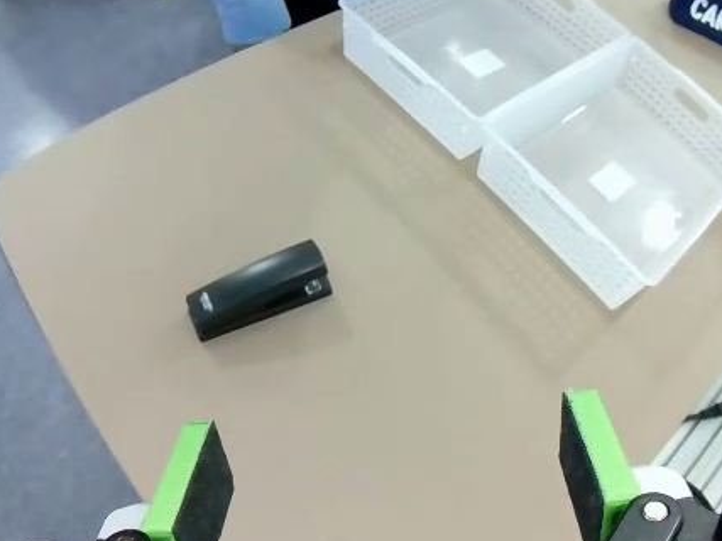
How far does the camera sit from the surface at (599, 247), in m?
About 0.511 meters from the camera.

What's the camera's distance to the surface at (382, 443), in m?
The camera is 0.471 meters from the surface at (382, 443).

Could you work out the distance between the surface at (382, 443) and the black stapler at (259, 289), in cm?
About 15.5 centimeters, straight-line.

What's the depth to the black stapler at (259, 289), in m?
0.476 meters, roughly.

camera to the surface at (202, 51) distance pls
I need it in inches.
Roughly 76.6 inches.

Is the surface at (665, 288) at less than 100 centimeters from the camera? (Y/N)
Y

